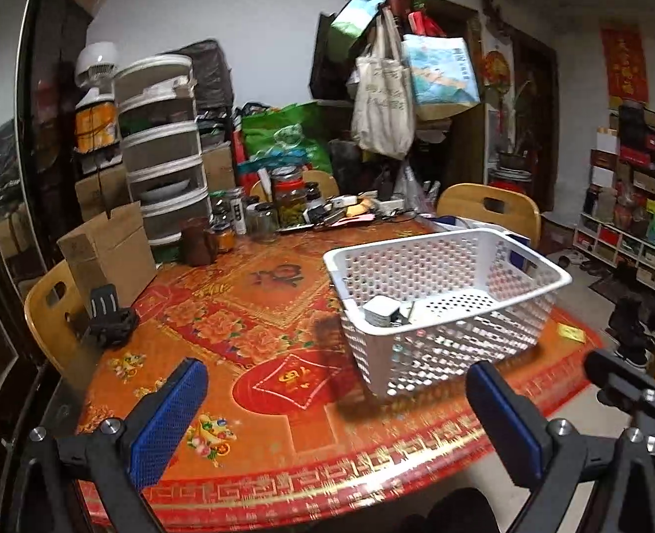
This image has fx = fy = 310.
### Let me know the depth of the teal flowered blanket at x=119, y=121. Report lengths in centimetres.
There isn't a teal flowered blanket in this view.

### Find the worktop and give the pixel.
x=246, y=325

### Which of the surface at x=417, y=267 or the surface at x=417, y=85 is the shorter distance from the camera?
The surface at x=417, y=267

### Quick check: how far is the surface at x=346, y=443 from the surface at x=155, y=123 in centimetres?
88.8 cm

